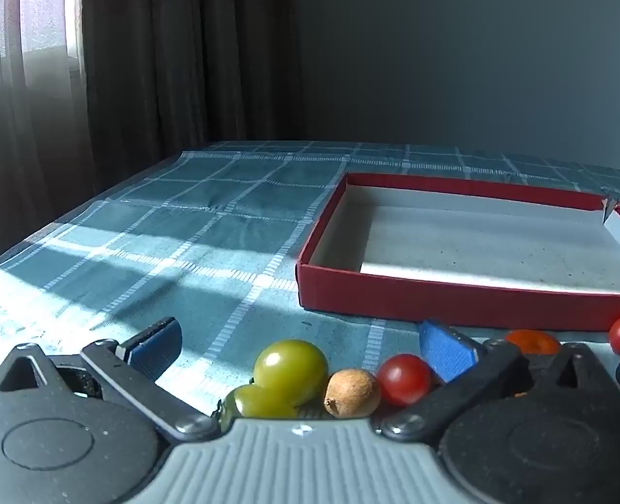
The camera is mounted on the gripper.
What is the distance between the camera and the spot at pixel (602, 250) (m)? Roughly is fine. 0.27
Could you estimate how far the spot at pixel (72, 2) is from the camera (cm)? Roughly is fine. 52
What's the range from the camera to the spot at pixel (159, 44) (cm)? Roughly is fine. 73
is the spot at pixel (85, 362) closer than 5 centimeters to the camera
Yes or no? no
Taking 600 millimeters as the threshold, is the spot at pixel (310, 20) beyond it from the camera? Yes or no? yes
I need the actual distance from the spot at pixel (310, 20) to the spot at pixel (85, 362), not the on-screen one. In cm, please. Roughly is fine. 136
